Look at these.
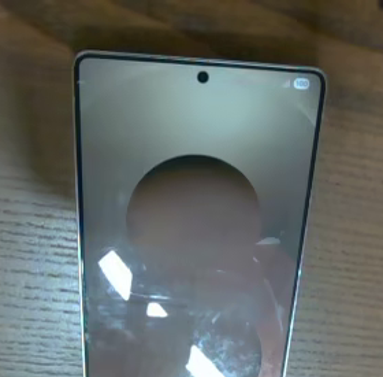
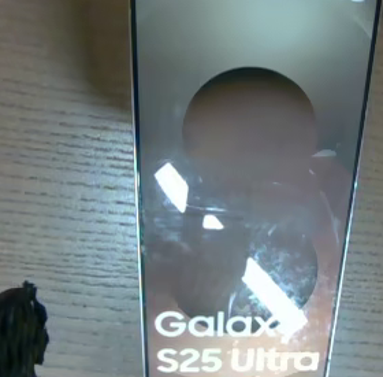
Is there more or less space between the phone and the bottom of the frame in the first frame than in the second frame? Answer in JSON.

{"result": "less"}

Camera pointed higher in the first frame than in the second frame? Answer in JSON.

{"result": "yes"}

